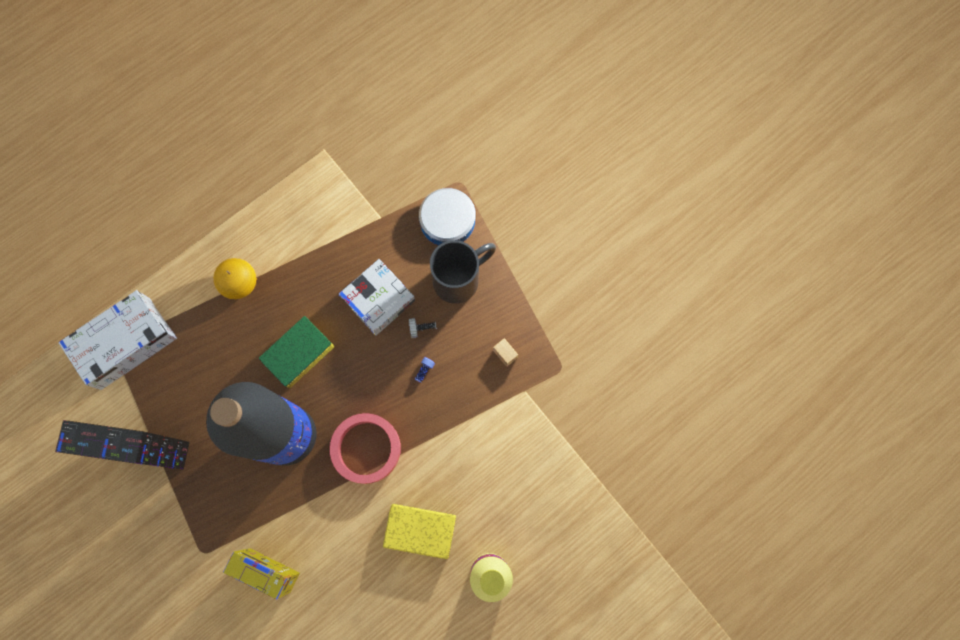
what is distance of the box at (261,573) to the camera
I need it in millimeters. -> 1075mm
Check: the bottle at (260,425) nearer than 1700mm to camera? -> Yes
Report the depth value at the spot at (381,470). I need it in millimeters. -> 1167mm
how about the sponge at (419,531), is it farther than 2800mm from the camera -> No
